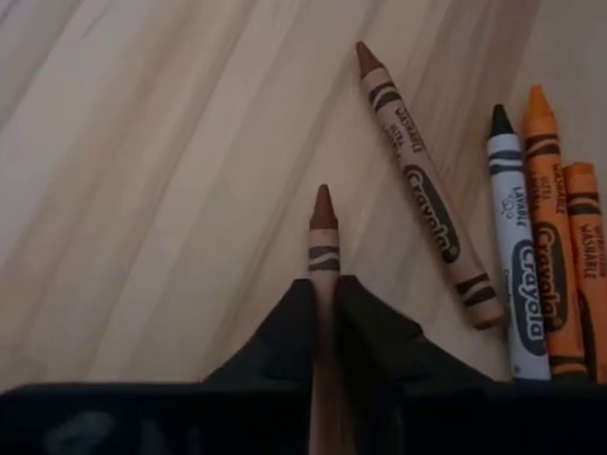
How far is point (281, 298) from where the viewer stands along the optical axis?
9.1 cm

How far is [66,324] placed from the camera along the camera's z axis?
91 mm

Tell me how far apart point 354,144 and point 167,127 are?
0.05 m

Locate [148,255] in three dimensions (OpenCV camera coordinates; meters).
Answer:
(-0.036, 0.007, 0.094)

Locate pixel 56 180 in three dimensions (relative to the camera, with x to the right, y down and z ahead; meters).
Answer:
(-0.060, -0.012, 0.098)

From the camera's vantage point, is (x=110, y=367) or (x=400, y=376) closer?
(x=400, y=376)

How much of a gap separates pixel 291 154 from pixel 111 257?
4.9 cm

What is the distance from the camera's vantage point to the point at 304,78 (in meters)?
0.10

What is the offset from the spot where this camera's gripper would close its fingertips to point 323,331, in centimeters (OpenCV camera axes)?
(-0.3, 0.3, -1.8)

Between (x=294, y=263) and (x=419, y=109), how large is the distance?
50 millimetres

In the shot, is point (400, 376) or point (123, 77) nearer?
point (400, 376)

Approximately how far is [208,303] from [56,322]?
3.5 centimetres

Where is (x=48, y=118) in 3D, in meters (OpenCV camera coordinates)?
(-0.065, -0.028, 0.102)

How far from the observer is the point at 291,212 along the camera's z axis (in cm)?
9.7

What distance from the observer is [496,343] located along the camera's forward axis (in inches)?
3.59

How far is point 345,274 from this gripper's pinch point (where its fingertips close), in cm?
1.8

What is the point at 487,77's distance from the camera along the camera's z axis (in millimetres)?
105

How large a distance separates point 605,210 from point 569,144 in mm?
18

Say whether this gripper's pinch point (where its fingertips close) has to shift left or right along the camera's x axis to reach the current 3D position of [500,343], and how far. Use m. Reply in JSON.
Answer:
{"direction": "right", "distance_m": 0.036}

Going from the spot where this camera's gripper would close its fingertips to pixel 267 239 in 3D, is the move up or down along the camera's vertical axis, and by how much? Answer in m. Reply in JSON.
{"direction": "up", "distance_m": 0.017}

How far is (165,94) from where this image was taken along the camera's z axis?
10.3cm

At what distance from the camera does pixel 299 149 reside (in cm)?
10.0

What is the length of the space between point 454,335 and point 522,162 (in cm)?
4.5

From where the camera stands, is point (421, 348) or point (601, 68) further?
point (601, 68)

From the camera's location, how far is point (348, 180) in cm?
9.9
